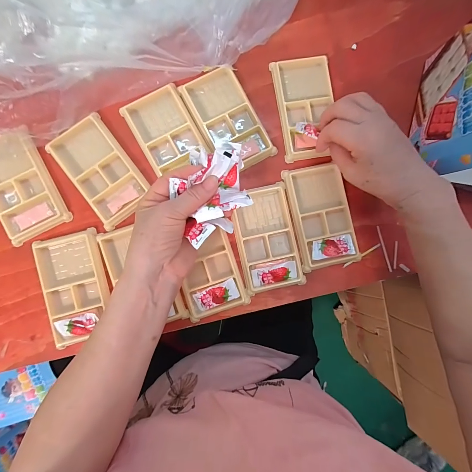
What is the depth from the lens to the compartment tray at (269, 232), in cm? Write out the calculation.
Edge pixels: (254, 189), (277, 288)
Actual span across the view: about 13.4 cm
Span in pixels = sqrt((277 - 254)^2 + (288 - 189)^2) = 102 px
Focal length: about 260 px
Distance from the camera = focal length * actual span / span in pixels = 260 * 13.4 / 102 = 34.2 cm
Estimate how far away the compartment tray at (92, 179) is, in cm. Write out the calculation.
Edge pixels: (69, 128), (133, 213)
Actual span across the view: about 13.8 cm
Span in pixels = sqrt((133 - 69)^2 + (213 - 128)^2) = 106 px
Distance from the camera = focal length * actual span / span in pixels = 260 * 13.8 / 106 = 33.8 cm
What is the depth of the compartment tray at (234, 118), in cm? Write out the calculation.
Edge pixels: (202, 75), (253, 164)
Actual span across the view: about 13.7 cm
Span in pixels = sqrt((253 - 202)^2 + (164 - 75)^2) = 103 px
Distance from the camera = focal length * actual span / span in pixels = 260 * 13.7 / 103 = 34.6 cm
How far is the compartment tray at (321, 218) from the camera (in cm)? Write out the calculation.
Edge pixels: (309, 167), (332, 265)
Actual span across the view: about 13.5 cm
Span in pixels = sqrt((332 - 309)^2 + (265 - 167)^2) = 101 px
Distance from the camera = focal length * actual span / span in pixels = 260 * 13.5 / 101 = 34.8 cm
